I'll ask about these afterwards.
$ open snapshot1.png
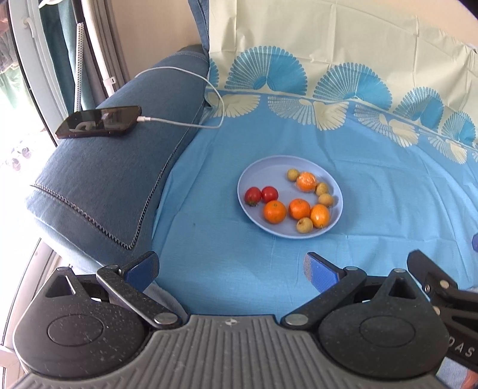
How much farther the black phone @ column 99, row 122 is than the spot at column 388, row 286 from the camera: 23 cm.
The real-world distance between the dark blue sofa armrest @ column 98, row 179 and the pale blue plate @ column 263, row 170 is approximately 29 cm.
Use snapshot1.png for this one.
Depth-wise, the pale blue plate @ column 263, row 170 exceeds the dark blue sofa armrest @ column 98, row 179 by 17 cm.
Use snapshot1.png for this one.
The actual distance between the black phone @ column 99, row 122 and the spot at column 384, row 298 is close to 39 cm.
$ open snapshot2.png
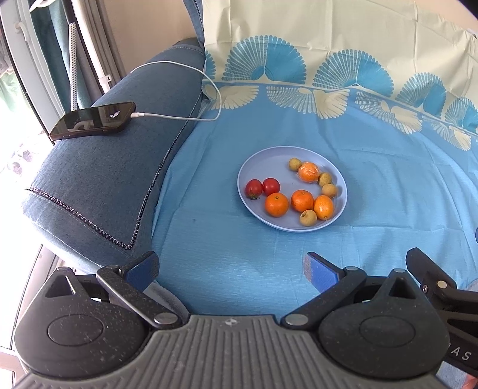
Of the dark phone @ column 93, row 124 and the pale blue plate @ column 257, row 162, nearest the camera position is the dark phone.
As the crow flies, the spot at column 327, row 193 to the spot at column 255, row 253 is 16 cm.
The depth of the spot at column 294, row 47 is 52 cm.
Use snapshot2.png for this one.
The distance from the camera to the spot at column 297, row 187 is 38 cm.
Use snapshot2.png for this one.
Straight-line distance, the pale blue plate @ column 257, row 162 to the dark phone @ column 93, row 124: 29 cm.
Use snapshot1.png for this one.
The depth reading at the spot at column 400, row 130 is 53 cm.
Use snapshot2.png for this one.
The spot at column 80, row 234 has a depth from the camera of 22 cm.
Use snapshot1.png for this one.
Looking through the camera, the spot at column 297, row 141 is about 50 cm away.
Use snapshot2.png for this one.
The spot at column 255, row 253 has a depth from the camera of 32 cm.
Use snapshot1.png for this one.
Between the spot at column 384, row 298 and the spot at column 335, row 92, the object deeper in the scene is the spot at column 335, row 92.
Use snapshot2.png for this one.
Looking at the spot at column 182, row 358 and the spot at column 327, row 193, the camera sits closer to the spot at column 182, row 358.
